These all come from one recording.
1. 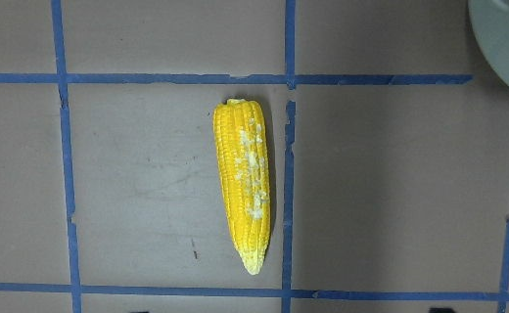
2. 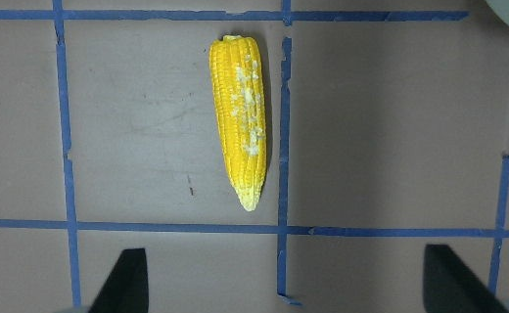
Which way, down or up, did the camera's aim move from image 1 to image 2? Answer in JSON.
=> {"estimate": "down"}
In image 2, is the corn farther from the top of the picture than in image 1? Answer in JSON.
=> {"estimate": "no"}
